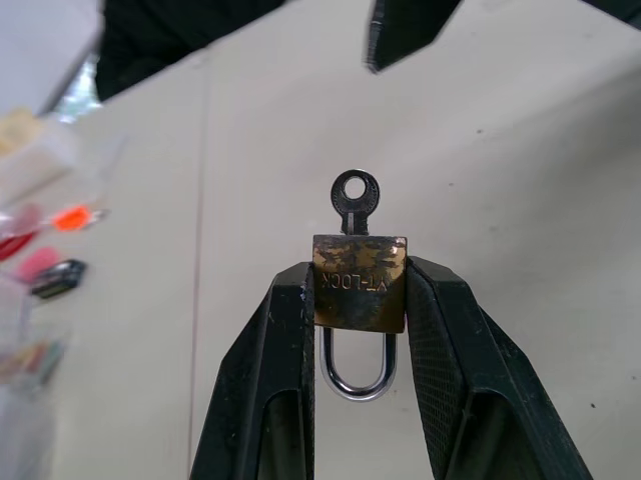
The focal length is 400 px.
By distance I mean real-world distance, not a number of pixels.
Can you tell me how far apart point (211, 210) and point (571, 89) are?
0.295 metres

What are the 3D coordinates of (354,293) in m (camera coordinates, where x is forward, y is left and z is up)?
(0.096, -0.008, -0.012)

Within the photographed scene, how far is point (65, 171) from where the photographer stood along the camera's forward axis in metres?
0.550

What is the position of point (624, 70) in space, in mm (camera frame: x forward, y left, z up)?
(266, -208, 118)

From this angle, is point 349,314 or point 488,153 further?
point 488,153

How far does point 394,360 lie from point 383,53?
0.095 m

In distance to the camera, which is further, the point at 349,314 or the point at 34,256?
the point at 34,256

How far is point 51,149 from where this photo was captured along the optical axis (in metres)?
0.521

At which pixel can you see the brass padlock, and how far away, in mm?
(360,282), 95 mm

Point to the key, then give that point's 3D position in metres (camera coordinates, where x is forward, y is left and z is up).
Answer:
[356,199], at (0.107, -0.010, 0.011)

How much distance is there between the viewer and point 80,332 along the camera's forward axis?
32.2 centimetres

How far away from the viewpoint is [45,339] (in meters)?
0.321

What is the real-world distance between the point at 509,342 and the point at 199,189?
1.157 ft

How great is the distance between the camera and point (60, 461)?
257 mm

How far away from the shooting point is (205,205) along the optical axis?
0.361 meters

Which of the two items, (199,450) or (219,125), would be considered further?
(219,125)

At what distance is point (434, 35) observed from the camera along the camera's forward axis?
0.126m

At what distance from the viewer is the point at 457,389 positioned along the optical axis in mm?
60

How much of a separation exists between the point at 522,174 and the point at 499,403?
0.224 metres
